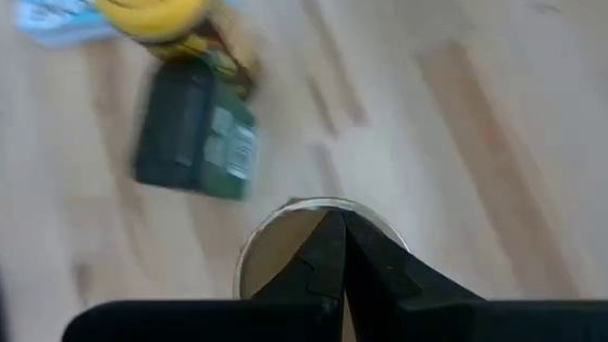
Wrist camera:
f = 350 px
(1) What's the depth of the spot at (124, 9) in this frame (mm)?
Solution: 129 millimeters
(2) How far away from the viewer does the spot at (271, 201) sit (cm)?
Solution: 21.7 centimeters
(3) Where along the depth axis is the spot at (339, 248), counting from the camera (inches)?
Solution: 3.1 inches
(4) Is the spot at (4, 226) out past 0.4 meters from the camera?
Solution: no
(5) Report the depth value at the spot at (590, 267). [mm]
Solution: 195 millimeters
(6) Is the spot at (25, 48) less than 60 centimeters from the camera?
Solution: yes
